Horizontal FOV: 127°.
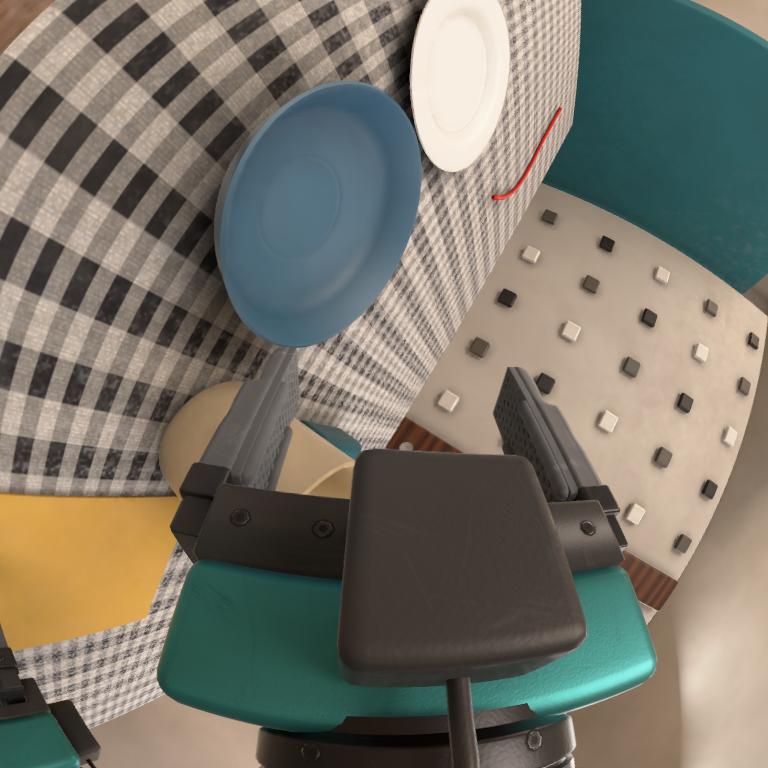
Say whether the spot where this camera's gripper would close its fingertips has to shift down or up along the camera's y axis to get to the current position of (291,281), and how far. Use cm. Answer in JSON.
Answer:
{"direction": "up", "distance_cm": 7.0}

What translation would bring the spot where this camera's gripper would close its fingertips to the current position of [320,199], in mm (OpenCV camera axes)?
(-52, -126, 53)

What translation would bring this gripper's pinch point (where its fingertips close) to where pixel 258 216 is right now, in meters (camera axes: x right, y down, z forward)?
(-0.082, -0.098, 0.020)

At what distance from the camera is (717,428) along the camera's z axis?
79.5cm

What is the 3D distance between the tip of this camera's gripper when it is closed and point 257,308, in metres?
0.104

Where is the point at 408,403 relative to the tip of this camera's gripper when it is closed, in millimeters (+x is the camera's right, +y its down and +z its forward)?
(39, 38, 506)

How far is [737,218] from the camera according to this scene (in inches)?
24.71

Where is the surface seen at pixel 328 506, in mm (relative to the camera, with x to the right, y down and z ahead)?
(-12, 26, 70)

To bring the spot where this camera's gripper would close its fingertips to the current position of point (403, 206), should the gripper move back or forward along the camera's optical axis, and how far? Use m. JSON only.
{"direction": "forward", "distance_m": 0.086}

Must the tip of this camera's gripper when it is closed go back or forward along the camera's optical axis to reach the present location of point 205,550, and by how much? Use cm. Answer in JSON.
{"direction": "back", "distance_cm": 10.2}

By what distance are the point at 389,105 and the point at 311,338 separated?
0.160 meters

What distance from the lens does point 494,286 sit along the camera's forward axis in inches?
44.82

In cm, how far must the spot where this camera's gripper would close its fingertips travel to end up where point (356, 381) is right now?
26.9

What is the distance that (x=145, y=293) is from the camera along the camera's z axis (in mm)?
149

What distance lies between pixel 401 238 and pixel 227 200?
164 millimetres

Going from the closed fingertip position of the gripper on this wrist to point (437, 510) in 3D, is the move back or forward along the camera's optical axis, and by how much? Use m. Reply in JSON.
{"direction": "back", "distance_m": 0.112}

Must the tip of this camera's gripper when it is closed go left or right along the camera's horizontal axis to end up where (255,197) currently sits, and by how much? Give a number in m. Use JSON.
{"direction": "left", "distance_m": 0.081}

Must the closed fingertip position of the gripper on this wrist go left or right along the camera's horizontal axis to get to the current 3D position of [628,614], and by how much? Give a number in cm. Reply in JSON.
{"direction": "right", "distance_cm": 4.2}

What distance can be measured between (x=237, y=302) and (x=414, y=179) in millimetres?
162

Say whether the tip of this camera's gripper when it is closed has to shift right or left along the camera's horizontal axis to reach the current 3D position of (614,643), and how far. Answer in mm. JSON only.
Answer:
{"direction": "right", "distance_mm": 36}
